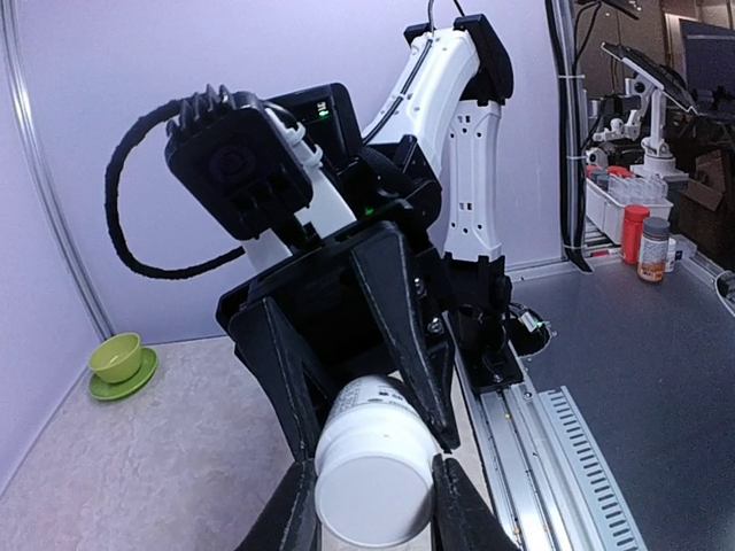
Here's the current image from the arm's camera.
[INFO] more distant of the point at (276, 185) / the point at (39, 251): the point at (39, 251)
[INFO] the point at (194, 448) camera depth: 47.5 cm
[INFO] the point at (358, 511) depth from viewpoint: 8.0 cm
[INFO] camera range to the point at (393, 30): 56.7 cm
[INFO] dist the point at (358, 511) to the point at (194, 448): 49.1 cm
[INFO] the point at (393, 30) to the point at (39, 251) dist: 78.4 cm
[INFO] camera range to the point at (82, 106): 59.2 cm
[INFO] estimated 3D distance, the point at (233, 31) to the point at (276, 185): 59.6 cm
